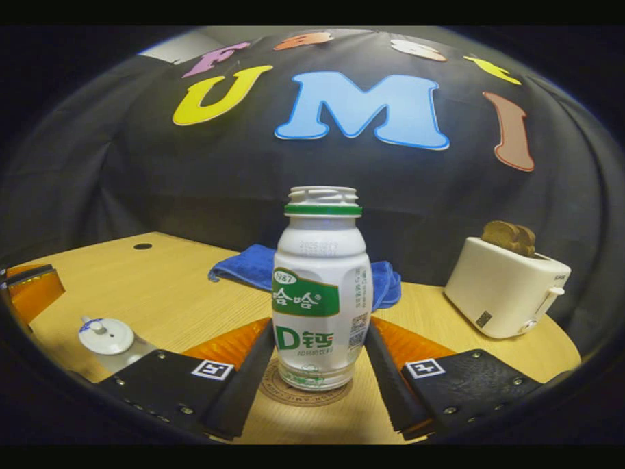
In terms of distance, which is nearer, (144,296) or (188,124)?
(144,296)

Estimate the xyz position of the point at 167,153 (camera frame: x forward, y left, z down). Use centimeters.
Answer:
(55.2, 44.4, -29.9)

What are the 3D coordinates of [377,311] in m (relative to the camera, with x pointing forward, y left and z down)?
(0.287, -0.091, 0.118)

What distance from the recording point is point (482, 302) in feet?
0.74

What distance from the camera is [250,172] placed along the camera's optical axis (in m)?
0.48

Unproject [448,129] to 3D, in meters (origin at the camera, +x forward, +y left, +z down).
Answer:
(0.345, -0.266, -0.246)

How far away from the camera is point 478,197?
354 millimetres

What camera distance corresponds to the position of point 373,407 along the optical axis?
0.12m

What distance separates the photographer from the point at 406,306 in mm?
305

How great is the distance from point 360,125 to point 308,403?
486 millimetres

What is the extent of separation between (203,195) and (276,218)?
225 mm

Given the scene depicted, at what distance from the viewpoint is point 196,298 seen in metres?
0.27

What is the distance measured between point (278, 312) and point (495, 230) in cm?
31.6

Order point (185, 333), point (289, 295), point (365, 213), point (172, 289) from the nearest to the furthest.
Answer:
1. point (289, 295)
2. point (185, 333)
3. point (172, 289)
4. point (365, 213)

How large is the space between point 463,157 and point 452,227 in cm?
16.3

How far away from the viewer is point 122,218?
2.032 ft

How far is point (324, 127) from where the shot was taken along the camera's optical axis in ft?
1.36

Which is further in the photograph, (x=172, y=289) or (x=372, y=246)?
(x=372, y=246)

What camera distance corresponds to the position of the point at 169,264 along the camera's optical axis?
1.243ft

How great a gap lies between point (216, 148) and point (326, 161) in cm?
28.6

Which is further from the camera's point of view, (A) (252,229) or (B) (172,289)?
(A) (252,229)

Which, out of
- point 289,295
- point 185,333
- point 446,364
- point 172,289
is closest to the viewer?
point 446,364

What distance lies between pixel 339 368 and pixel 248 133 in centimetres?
53.1
